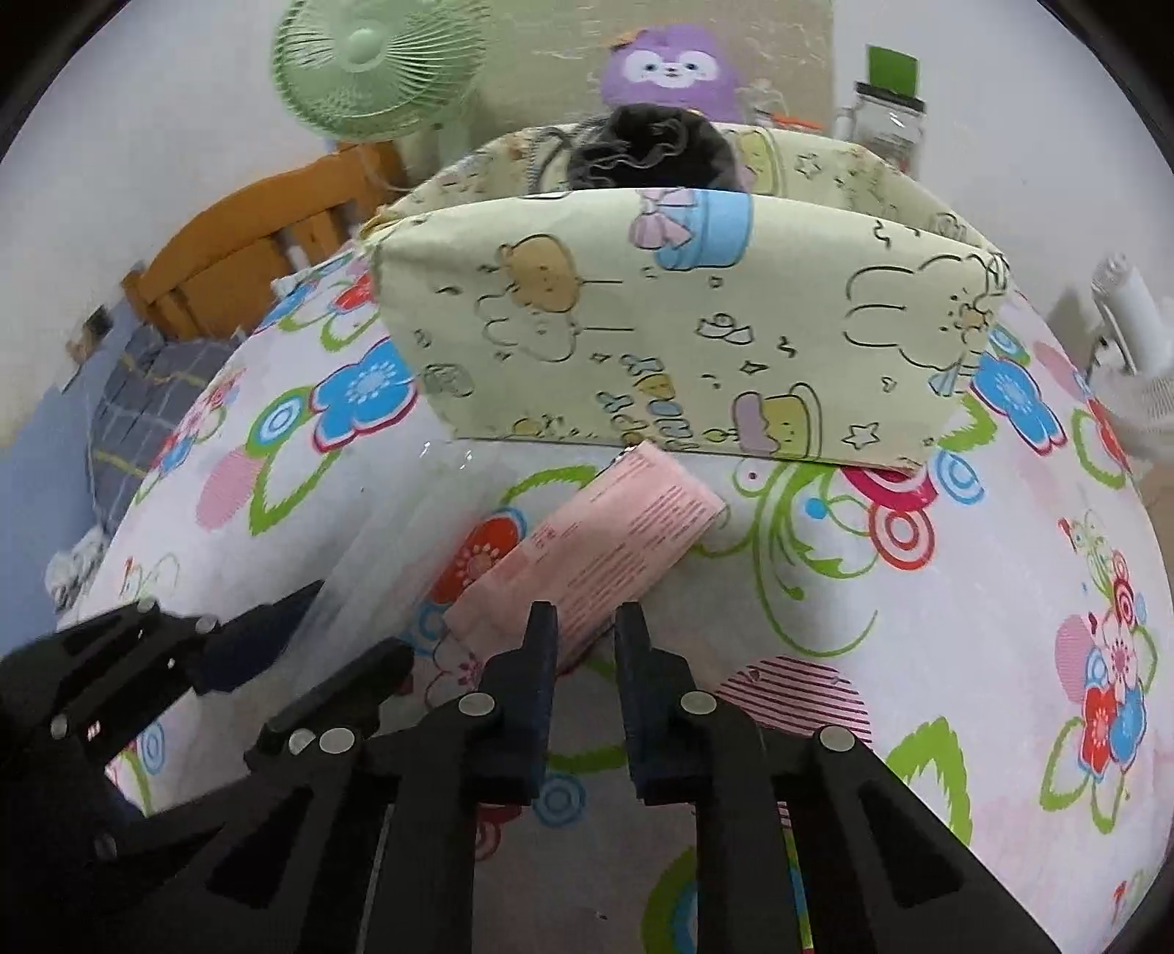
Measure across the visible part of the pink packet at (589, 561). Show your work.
True size ≈ 9.3 cm
Opposite edges: (482, 658), (687, 473)
Apparent size = √((687 − 482)² + (658 − 473)²) = 276 px
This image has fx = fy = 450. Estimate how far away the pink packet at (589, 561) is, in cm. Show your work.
Depth = focal length × true size / apparent size = 450 × 9.3 / 276 = 15.2 cm
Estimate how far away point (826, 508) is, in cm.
14.7
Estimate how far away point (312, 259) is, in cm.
58.4
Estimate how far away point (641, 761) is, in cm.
6.9
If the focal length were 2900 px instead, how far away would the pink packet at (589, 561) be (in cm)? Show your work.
Depth = focal length × true size / apparent size = 2900 × 9.3 / 276 = 97.7 cm
